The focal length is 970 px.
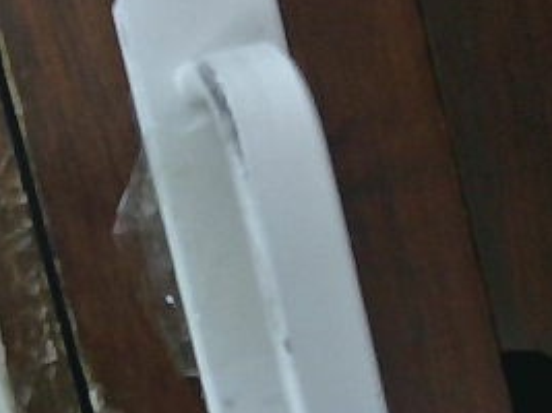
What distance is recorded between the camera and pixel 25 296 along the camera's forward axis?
0.560ft

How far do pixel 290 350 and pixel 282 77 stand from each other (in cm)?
4.1

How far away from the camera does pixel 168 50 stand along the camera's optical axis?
0.559 feet

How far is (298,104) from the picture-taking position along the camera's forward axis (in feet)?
0.482

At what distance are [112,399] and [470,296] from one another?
7.1cm

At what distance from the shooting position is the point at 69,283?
17.3cm

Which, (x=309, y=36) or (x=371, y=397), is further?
(x=309, y=36)

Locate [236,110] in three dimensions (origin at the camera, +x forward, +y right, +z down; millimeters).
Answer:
(145, -6, -14)

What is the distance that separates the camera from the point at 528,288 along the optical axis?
0.195 m

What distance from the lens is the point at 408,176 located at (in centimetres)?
18.8

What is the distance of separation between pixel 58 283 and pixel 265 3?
2.49 inches

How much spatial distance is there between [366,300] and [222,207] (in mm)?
38

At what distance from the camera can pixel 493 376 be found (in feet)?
0.633

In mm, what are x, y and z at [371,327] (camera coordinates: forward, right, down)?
(187, 18, 23)

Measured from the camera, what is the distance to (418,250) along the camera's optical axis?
0.621 ft

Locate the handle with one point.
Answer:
(278, 401)

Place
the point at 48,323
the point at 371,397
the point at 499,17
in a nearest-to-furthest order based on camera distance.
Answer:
1. the point at 371,397
2. the point at 48,323
3. the point at 499,17
